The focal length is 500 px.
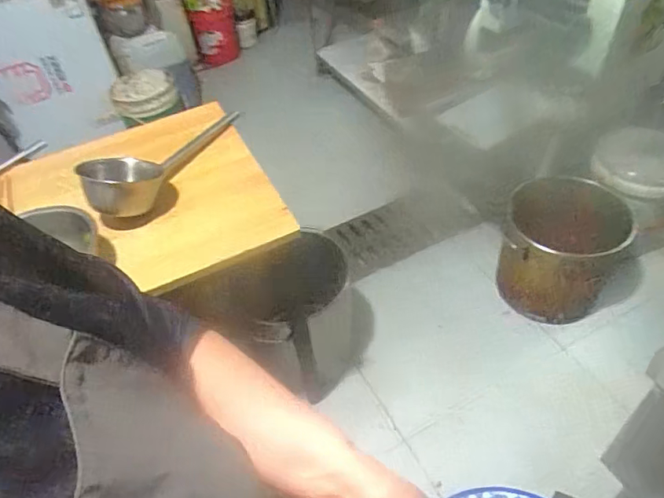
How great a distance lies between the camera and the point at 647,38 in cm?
146.8

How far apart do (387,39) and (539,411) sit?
1.781m

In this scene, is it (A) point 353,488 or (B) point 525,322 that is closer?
(A) point 353,488

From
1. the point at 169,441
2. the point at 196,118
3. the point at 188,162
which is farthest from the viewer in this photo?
the point at 196,118

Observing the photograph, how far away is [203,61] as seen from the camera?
7.508 ft

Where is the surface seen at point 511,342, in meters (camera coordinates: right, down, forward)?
(0.594, 0.310, 1.636)

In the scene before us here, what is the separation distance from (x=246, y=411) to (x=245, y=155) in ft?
2.717

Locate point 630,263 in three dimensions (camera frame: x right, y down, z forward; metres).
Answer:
(1.077, 0.052, 1.789)

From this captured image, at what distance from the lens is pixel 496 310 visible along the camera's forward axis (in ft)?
5.566

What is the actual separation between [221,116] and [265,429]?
1.058 metres

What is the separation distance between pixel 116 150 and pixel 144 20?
119.2 centimetres

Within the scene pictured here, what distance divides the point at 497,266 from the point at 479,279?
0.258 feet

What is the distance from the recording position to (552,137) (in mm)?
1652

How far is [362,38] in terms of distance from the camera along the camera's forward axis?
250.7 centimetres

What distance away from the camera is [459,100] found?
5.590 ft

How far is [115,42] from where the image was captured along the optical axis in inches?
90.29

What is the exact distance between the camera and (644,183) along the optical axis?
5.015ft

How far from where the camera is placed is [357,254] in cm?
191.8

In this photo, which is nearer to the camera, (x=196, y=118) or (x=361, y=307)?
(x=196, y=118)

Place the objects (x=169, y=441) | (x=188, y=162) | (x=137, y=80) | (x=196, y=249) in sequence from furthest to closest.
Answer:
(x=137, y=80), (x=188, y=162), (x=196, y=249), (x=169, y=441)

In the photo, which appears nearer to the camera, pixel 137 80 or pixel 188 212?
pixel 188 212

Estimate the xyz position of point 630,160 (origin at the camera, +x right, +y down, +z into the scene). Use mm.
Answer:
(963, -285, 1600)

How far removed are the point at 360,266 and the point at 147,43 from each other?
143.8 cm
